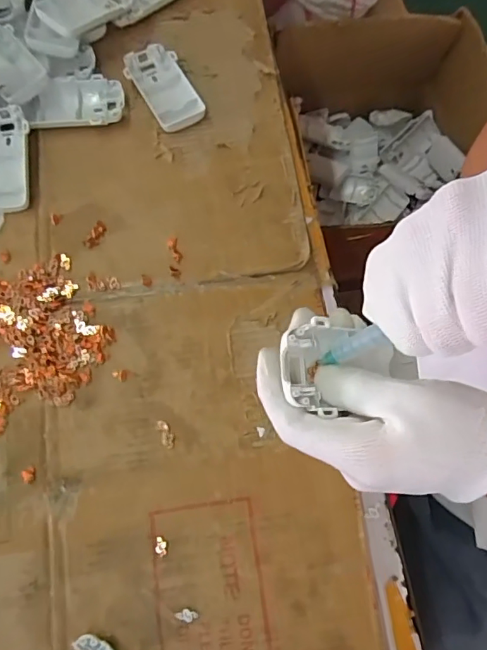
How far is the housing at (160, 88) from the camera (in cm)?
47.4
